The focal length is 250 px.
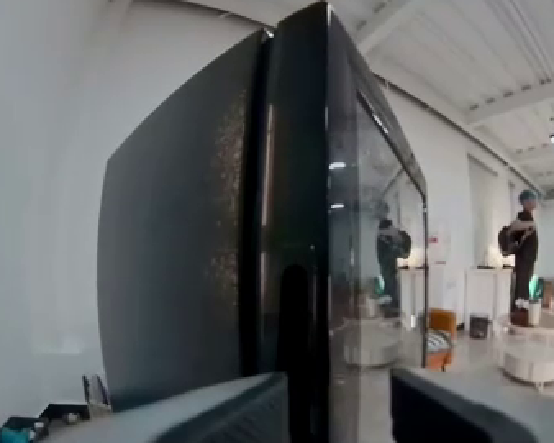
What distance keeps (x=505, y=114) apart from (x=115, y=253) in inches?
139.51

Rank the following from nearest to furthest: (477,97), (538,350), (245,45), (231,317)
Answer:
(231,317)
(245,45)
(538,350)
(477,97)

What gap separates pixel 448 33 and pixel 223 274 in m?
2.631

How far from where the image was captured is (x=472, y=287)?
2.237 m

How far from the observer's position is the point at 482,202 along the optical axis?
2.725 metres

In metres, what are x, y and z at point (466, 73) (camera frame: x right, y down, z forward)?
(1.837, -1.613, 1.914)

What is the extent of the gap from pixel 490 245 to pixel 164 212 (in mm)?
4063

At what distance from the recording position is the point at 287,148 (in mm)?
117

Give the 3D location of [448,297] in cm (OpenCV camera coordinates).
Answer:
(146.8, 64.7, 174.6)

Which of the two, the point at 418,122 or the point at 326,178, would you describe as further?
the point at 418,122

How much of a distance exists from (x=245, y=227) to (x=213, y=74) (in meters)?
0.131

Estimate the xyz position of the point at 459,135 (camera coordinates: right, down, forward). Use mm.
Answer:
(2323, -1213, 2646)

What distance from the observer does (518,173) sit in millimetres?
3361

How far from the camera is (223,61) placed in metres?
0.175

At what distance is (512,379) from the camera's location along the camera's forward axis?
991mm

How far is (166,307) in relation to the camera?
0.152m

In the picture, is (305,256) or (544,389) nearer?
(305,256)

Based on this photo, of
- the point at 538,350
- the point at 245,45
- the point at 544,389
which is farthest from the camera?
the point at 538,350

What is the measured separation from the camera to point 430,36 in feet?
5.442

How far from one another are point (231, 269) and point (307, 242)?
4.3cm

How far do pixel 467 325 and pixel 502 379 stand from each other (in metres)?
1.372

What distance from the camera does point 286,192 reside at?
0.374 ft
